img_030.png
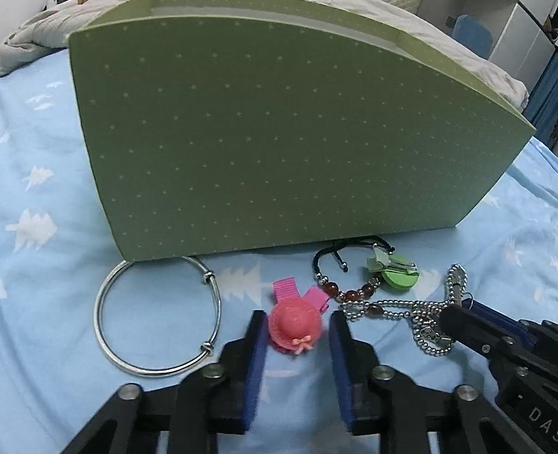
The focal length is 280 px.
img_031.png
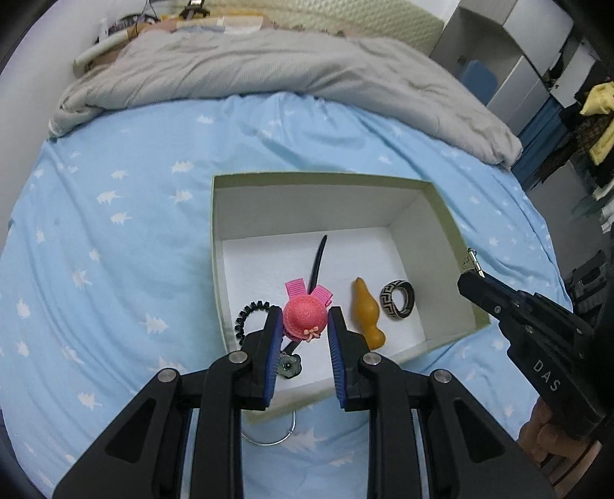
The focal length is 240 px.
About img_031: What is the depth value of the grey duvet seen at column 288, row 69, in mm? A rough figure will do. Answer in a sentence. The range from the camera to the grey duvet seen at column 288, row 69 is 393mm.
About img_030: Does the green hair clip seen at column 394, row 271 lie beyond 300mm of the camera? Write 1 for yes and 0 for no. 0
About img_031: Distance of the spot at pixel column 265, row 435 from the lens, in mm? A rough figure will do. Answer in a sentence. The camera sees the spot at pixel column 265, row 435 at a depth of 179mm.
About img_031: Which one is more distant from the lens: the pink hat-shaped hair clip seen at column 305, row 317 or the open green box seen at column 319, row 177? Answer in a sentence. Between the pink hat-shaped hair clip seen at column 305, row 317 and the open green box seen at column 319, row 177, the object deeper in the scene is the open green box.
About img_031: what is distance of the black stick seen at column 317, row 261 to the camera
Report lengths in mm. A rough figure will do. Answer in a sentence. The black stick seen at column 317, row 261 is at a depth of 274mm.
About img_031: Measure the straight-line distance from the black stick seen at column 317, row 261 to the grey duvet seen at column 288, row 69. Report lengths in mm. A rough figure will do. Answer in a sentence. The straight-line distance between the black stick seen at column 317, row 261 and the grey duvet seen at column 288, row 69 is 422mm.
